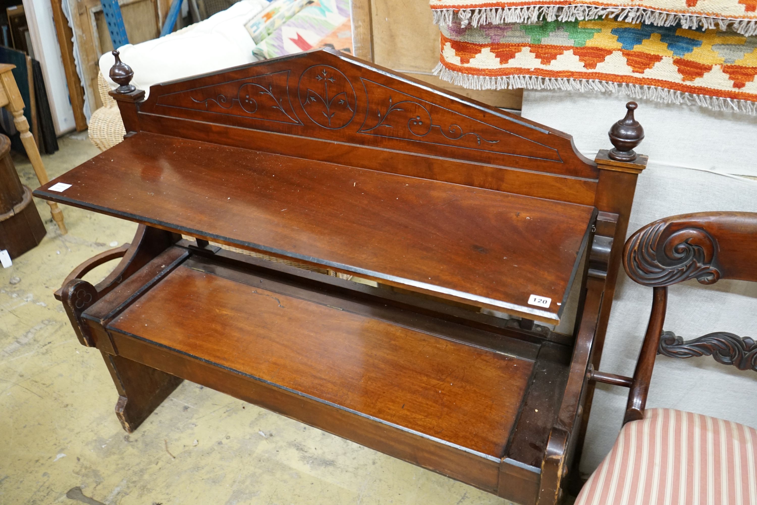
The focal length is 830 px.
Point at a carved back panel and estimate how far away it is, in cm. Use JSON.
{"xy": [359, 114], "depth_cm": 183.5}
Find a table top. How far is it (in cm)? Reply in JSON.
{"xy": [344, 219], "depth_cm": 172.6}
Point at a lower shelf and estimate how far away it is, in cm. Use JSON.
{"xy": [344, 362], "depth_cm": 190.0}
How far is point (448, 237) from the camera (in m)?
1.65
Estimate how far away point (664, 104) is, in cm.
170.9
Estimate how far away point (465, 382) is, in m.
1.85
